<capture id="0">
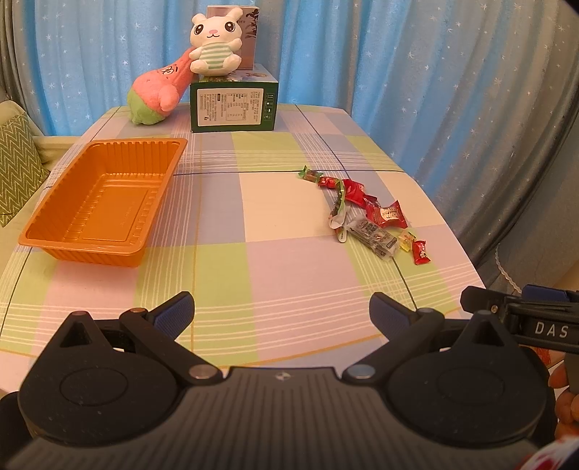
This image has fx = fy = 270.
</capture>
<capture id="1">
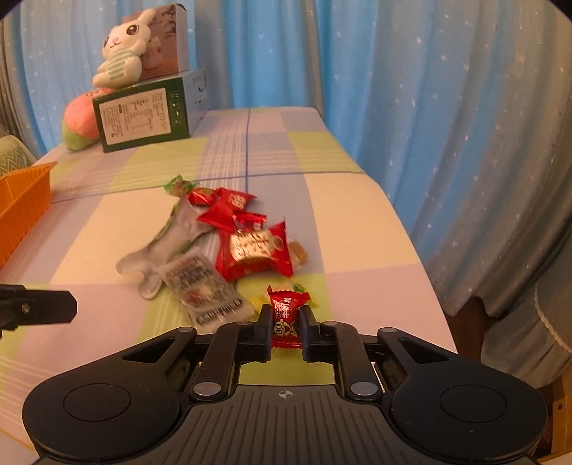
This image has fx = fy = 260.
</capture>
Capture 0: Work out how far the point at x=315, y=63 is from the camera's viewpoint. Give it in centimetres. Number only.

84.1

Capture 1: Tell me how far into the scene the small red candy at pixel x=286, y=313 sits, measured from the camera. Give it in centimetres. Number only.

13.9

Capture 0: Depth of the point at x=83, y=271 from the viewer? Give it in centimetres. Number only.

30.2

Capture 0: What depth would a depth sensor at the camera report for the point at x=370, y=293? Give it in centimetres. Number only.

34.9

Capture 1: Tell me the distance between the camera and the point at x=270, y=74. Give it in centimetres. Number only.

68.7

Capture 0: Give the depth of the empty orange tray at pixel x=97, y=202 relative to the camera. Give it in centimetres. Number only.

39.9

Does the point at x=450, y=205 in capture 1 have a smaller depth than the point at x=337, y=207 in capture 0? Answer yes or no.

no

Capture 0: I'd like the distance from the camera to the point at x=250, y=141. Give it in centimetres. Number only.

60.0

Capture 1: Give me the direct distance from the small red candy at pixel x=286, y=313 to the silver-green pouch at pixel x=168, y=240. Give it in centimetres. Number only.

14.9

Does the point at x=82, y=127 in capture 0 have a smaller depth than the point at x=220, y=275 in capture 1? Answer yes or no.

no

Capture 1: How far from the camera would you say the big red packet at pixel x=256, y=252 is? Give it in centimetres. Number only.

21.0

